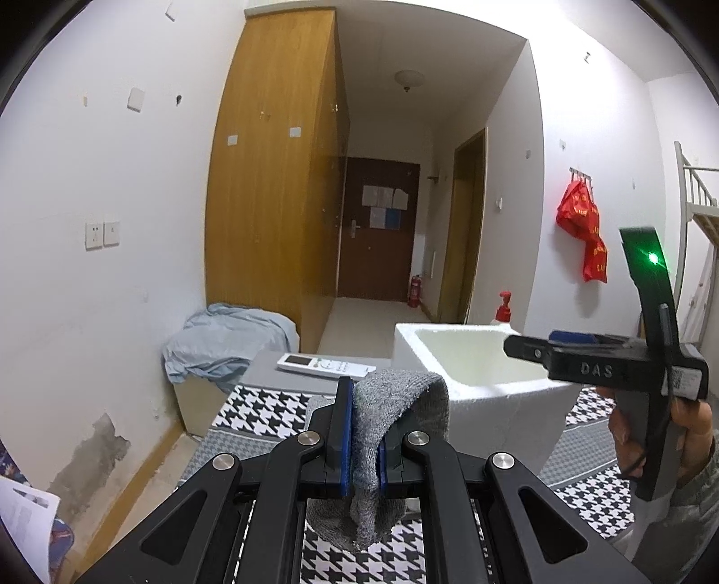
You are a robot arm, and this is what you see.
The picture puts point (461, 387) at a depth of 0.207 m.
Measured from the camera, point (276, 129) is 1.182 m away.
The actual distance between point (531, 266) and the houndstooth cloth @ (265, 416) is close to 1.542 m.
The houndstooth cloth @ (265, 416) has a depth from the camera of 0.387 m.
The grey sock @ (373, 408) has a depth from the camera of 0.094 m.
